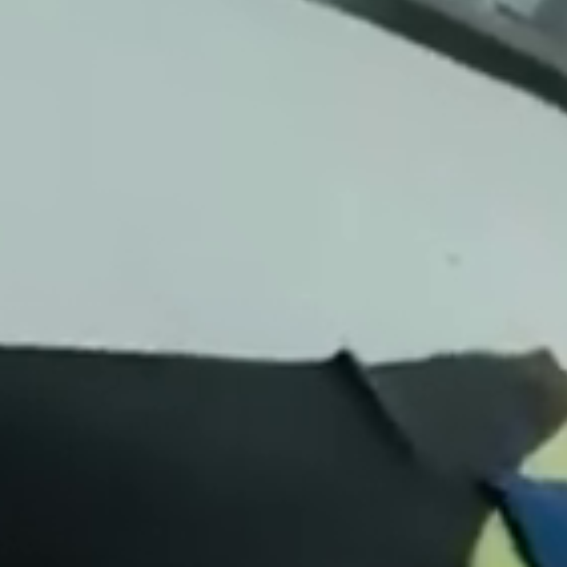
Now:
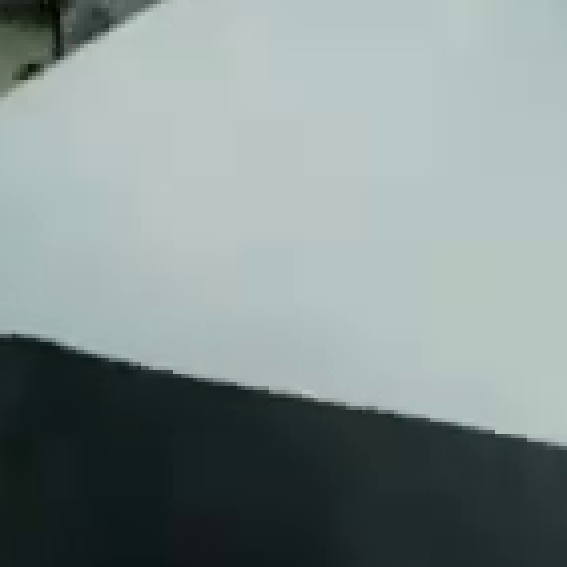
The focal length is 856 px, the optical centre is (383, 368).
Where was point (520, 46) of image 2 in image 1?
[77, 2]
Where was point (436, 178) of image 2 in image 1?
out of view
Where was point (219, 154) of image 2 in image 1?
out of view
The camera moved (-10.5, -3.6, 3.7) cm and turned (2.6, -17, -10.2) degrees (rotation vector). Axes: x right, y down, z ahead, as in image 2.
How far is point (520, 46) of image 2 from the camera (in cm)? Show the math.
Same point in image 1: (77, 2)
Lens distortion: too large to triangulate
Depth by eye: about 60.3 cm
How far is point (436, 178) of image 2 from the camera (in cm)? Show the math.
Same point in image 1: out of view, so can't triangulate
Depth by eye: about 36.7 cm
